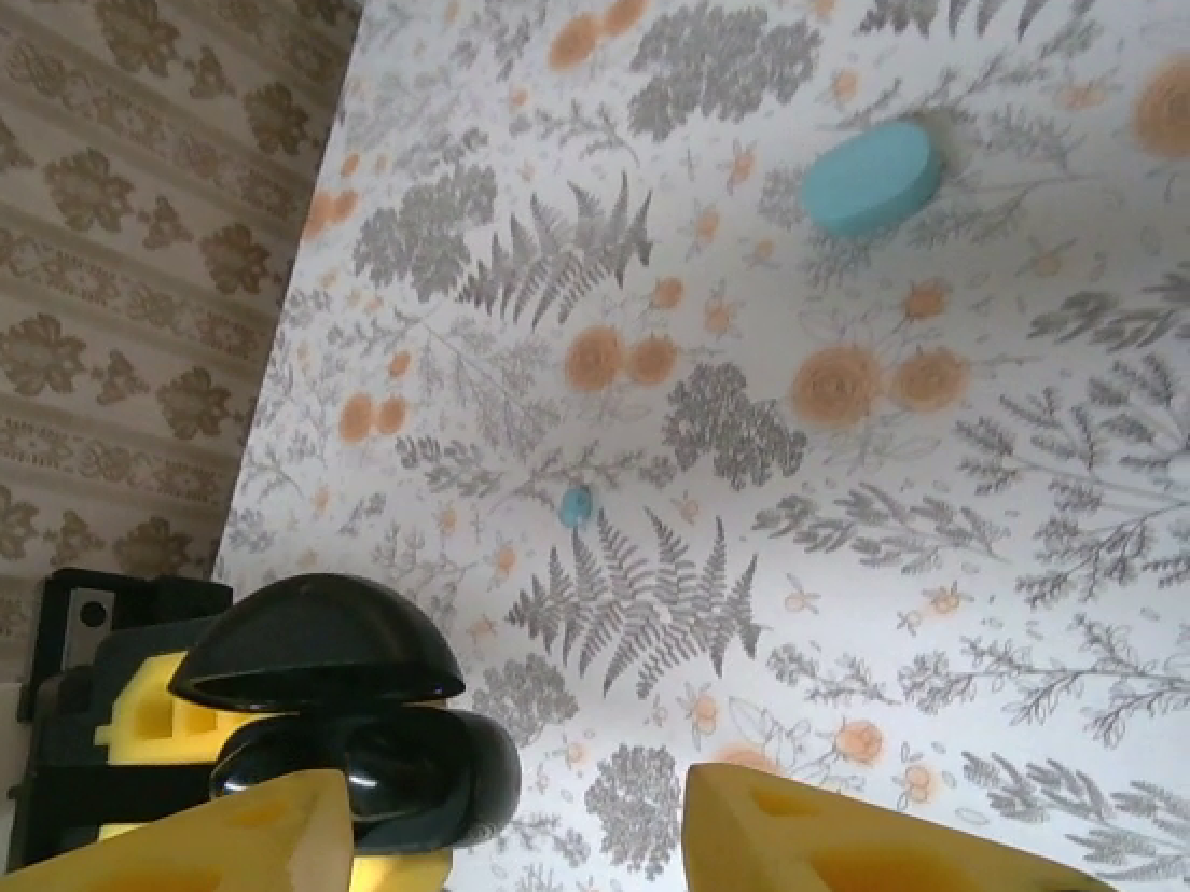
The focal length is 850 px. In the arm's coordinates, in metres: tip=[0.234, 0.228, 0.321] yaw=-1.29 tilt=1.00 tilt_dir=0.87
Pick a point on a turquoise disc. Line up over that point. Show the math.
Turquoise disc: pixel (872, 177)
Where the gripper would land: (1048, 779)
Offset right in the image ≈ -0.013 m
Offset up in the image ≈ 0.263 m
Image right, in the arm's axes = (cos(yaw), sin(yaw)) = (cos(-1.29), sin(-1.29)) = (0.277, -0.961)
Image up, in the arm's axes = (-sin(yaw), cos(yaw)) = (0.961, 0.277)
Move = offset right × image right + offset up × image up = -0.013 × (0.277, -0.961) + 0.263 × (0.961, 0.277) = (0.249, 0.085) m
New position = tip + move = (0.234, 0.228) + (0.249, 0.085) = (0.483, 0.313) m
Length of the move = √(0.249² + 0.085²) = 0.263 m
Lined up already (within 0.02 m)? 0.263 ≥ 0.02, so no
